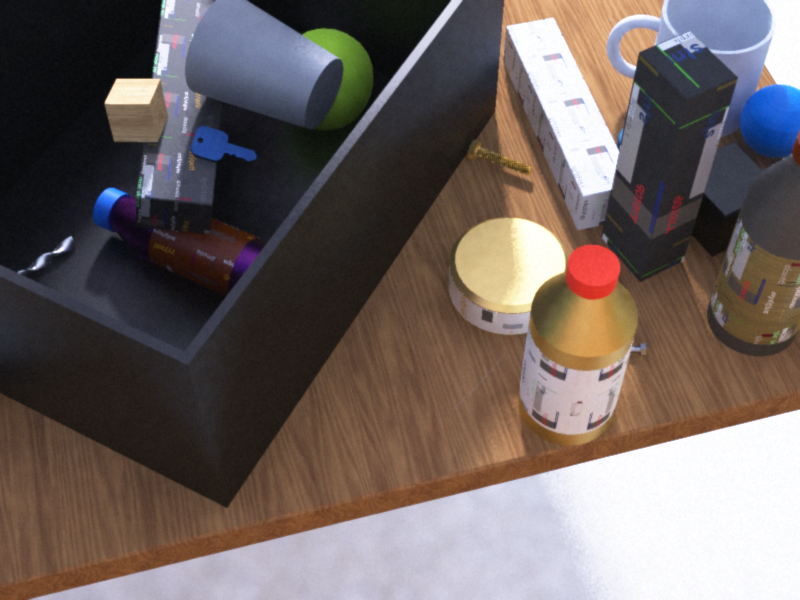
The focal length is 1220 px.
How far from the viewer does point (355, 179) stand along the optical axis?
760 mm

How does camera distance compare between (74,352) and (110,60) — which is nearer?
(74,352)

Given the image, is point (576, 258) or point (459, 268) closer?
point (576, 258)

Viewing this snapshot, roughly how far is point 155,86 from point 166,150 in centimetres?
4.4

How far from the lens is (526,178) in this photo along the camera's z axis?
943 millimetres

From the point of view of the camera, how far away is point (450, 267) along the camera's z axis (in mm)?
854

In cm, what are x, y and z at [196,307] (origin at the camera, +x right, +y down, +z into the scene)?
(-14.6, 0.5, 87.0)

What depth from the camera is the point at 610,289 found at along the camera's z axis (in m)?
0.70

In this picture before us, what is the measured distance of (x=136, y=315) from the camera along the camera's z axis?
2.842 ft

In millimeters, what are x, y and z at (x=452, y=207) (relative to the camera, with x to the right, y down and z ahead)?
(40, -71, 927)

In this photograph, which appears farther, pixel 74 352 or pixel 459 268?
pixel 459 268

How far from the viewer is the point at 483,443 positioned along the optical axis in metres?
0.81

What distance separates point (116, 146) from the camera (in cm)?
96.2

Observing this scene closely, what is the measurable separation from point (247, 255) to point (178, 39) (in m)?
0.18

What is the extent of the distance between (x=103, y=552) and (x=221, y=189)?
302mm

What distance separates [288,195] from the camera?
3.055ft

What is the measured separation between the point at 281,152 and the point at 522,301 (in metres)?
0.25
